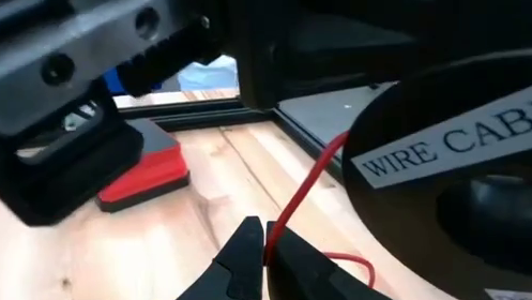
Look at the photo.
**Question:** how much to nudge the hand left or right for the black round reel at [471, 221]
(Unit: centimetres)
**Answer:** Best guess: 3.8 centimetres to the right.

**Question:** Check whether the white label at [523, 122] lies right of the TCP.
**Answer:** yes

